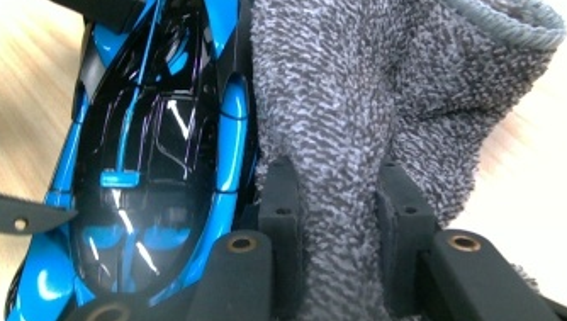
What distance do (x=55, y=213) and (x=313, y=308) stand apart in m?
0.071

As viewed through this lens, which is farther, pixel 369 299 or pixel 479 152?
pixel 479 152

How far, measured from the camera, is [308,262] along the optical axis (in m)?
0.074

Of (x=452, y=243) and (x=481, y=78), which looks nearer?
(x=452, y=243)

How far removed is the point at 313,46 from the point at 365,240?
0.047 meters

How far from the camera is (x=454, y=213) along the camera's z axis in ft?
0.331

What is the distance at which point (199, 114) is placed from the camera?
119 millimetres

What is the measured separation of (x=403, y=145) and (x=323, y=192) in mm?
41

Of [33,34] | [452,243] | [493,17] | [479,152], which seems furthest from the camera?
[33,34]

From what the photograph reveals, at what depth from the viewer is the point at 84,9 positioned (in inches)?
4.96

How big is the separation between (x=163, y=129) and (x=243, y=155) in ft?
0.102

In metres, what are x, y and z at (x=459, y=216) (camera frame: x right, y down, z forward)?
(0.051, 0.016, 0.104)

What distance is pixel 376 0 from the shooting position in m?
0.093

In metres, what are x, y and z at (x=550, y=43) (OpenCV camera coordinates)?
(0.065, -0.028, 0.086)

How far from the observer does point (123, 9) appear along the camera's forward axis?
125 mm

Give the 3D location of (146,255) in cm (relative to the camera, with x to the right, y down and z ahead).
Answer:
(-4.0, 2.8, 10.9)

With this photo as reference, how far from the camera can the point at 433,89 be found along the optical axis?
99 millimetres

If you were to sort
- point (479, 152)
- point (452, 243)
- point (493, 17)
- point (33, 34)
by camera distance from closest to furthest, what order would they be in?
1. point (452, 243)
2. point (493, 17)
3. point (479, 152)
4. point (33, 34)

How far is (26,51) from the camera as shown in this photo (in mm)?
172

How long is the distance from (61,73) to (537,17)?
0.176 m

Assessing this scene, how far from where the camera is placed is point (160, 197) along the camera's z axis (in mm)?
114
